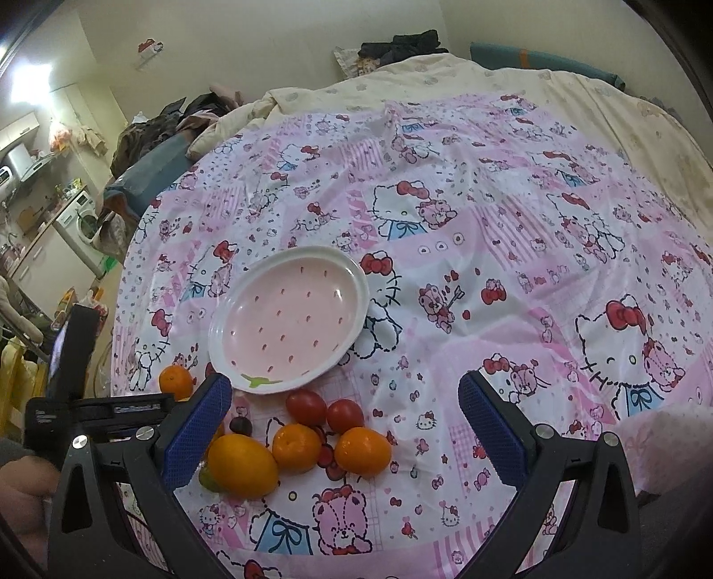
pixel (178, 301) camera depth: 37 cm
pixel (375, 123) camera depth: 52 cm
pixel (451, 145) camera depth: 43 cm
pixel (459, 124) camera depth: 49 cm
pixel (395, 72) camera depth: 94 cm
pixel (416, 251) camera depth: 31 cm
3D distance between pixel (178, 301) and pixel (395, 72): 128 cm
